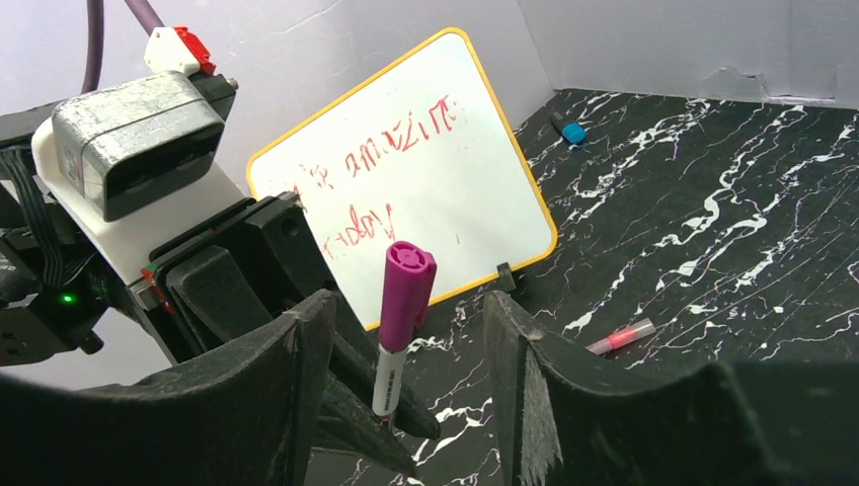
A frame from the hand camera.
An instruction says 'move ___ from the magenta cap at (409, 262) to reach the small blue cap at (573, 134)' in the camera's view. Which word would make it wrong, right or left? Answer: left
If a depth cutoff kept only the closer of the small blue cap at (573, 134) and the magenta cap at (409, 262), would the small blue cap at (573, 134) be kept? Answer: no
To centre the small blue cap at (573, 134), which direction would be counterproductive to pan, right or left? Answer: left
